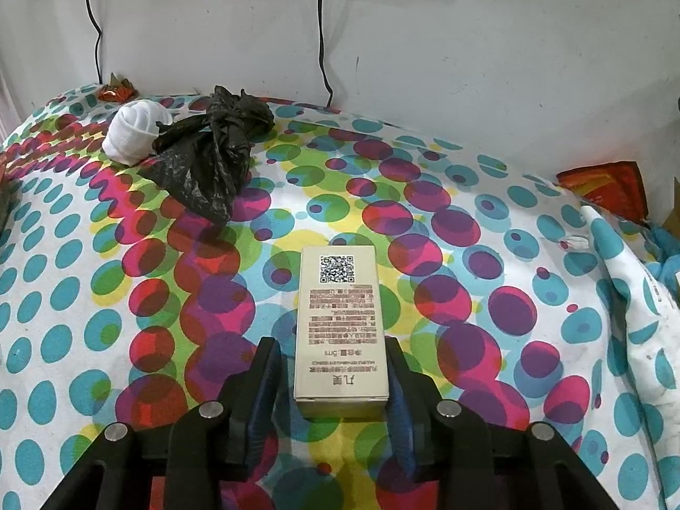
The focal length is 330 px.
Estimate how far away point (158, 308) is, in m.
0.140
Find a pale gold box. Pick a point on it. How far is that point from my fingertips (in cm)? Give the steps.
Where the fingertips would meet: at (330, 355), depth ~ 12.9 cm
Pale gold box: at (340, 308), depth ~ 10.8 cm
Ahead = object depth - fingertip depth = 10.8 - 12.9 = -2.1 cm
Right of the fingertips ~ 0.3 cm
Down from the fingertips ~ -2.2 cm
Straight-line distance = sqrt(ahead**2 + right**2 + down**2) = sqrt((-2.1)**2 + 0.3**2 + (-2.2)**2) = 3.1 cm
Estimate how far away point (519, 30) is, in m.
0.145
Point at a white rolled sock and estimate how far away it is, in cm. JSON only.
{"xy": [136, 131], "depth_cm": 19.5}
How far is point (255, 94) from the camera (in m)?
0.283
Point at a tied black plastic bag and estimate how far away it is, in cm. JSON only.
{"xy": [211, 156], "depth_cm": 16.4}
